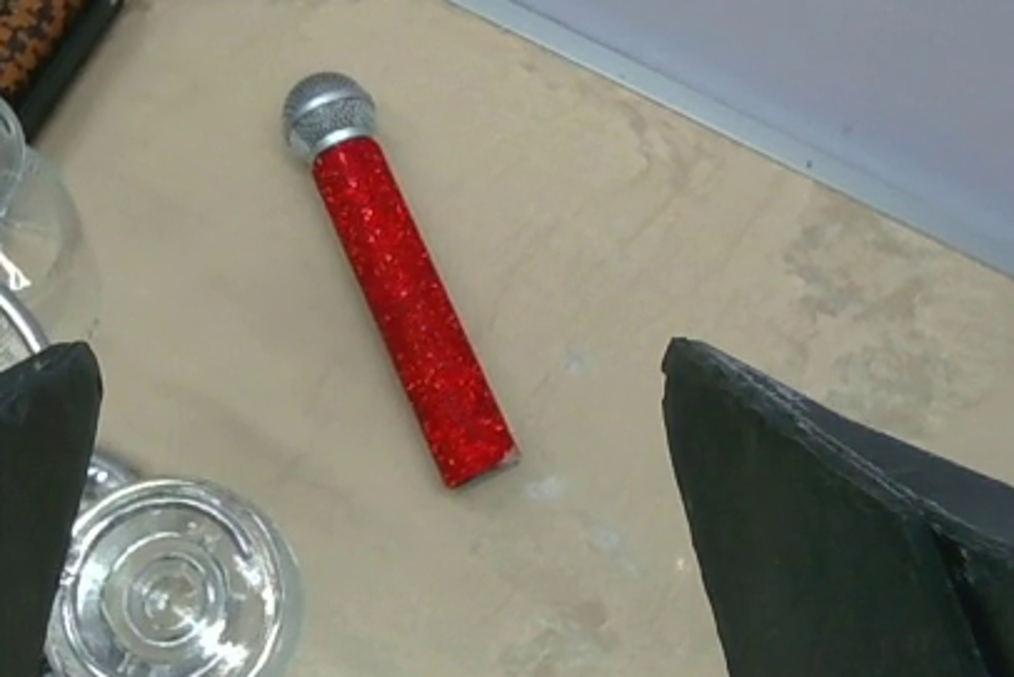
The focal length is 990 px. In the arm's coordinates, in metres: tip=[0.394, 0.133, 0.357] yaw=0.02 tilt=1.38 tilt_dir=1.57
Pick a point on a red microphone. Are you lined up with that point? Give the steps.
Red microphone: at (330, 118)
Where the gripper would land, going straight down: (305, 644)
Gap right in the image ≈ 0.002 m
Gap up in the image ≈ 0.249 m
Image right, in the arm's axes = (cos(yaw), sin(yaw)) = (cos(0.02), sin(0.02)) = (1.000, 0.020)
Image up, in the arm's axes = (-sin(yaw), cos(yaw)) = (-0.020, 1.000)
Move = gap right × image right + gap up × image up = 0.002 × (1.000, 0.020) + 0.249 × (-0.020, 1.000) = (-0.003, 0.249) m
New position = tip + move = (0.394, 0.133) + (-0.003, 0.249) = (0.391, 0.382) m
Length of the move = √((-0.003)² + 0.249²) = 0.249 m
Lined up (within 0.02 m)? 0.249 ≥ 0.02, so no
